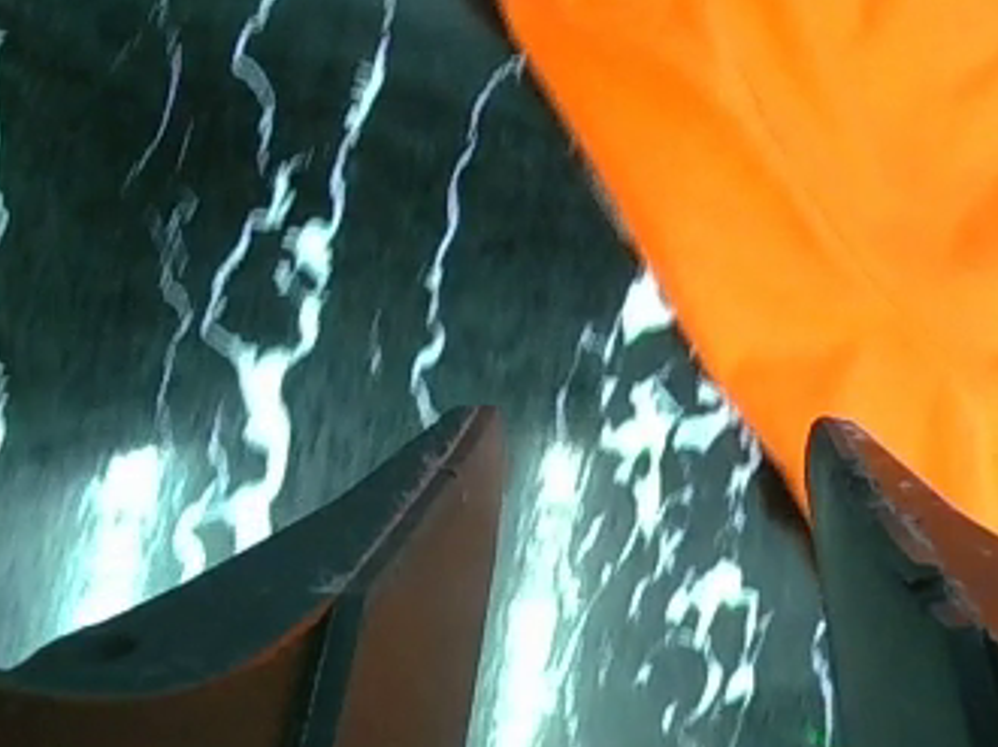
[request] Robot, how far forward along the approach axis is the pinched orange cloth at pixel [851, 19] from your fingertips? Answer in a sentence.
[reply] I'd say 0.180 m.
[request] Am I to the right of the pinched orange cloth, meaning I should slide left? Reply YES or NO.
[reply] NO
